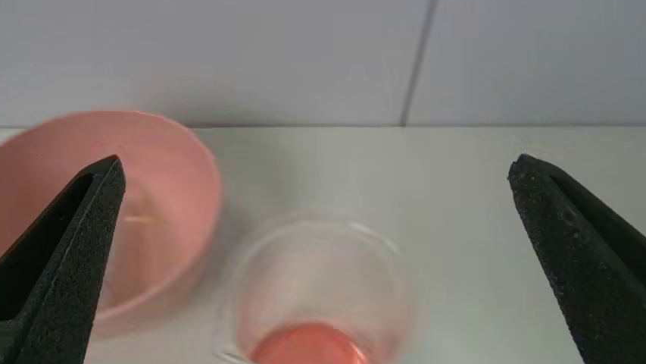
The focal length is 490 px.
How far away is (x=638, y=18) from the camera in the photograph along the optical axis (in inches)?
14.28

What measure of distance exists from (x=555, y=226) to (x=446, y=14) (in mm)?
275

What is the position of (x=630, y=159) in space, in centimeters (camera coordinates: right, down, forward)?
(24.7, -1.8, 41.5)

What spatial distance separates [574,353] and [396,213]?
139mm

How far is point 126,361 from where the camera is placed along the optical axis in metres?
0.28

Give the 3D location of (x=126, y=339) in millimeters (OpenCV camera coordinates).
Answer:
(-120, 96, 288)

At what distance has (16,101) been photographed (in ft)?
1.21

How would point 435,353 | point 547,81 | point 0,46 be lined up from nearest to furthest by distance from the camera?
1. point 435,353
2. point 0,46
3. point 547,81

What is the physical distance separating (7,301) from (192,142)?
224 mm

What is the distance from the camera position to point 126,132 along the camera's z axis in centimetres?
30.9

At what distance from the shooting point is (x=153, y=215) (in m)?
0.33

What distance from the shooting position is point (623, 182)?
0.40 m

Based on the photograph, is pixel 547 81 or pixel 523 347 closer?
pixel 523 347

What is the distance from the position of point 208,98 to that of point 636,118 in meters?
0.36

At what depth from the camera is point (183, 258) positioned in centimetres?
30.9

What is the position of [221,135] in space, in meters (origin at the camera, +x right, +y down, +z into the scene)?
(-0.085, -0.039, 0.403)

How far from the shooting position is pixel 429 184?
38.4 cm

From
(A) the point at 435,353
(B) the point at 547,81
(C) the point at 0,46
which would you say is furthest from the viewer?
(B) the point at 547,81

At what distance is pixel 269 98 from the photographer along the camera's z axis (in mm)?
391

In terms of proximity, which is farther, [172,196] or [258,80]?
[258,80]

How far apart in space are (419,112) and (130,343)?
28.1cm

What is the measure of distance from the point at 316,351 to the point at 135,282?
0.12m

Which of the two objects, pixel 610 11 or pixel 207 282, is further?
pixel 610 11
